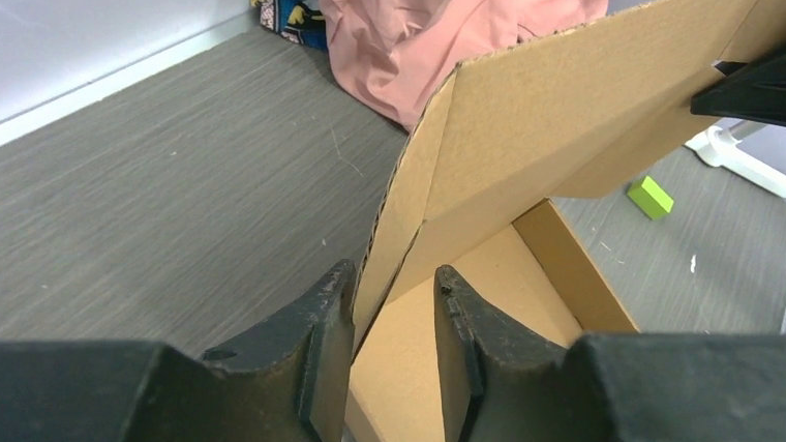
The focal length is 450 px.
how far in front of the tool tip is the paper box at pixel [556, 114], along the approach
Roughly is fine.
I'd say 2 in.

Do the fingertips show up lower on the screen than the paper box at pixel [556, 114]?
Yes.

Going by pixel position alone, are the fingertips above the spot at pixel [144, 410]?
Yes.

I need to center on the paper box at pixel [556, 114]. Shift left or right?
It's right for the paper box at pixel [556, 114].

